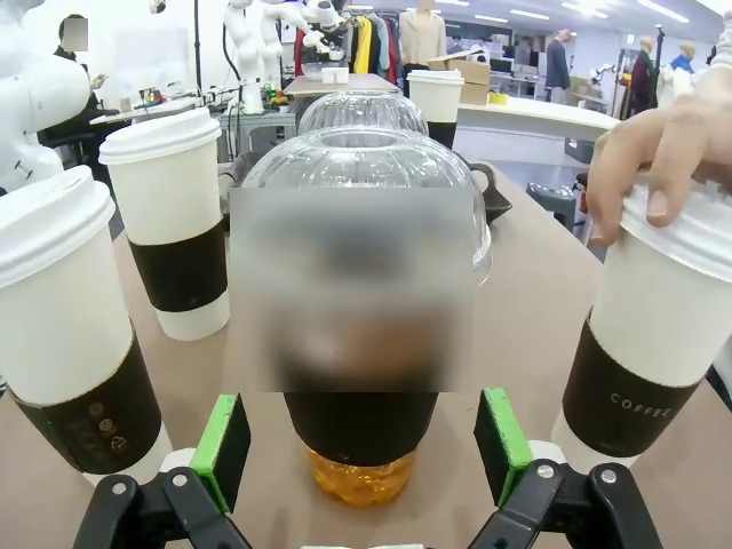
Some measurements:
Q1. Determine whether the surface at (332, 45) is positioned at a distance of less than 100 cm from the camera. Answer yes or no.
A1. No.

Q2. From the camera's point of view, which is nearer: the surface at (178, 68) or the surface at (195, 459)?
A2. surface at (195, 459)

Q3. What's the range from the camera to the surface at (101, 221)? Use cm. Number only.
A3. 13.1

